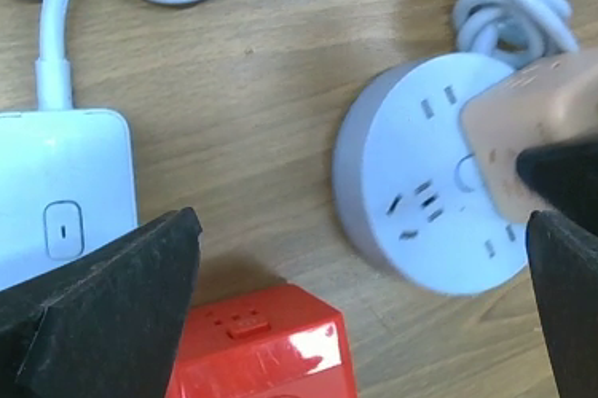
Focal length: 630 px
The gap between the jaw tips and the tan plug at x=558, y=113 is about 3.5 in.
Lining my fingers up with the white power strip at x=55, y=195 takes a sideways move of 3.8 in to the left.
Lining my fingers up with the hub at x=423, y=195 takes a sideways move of 0.8 in to the right.
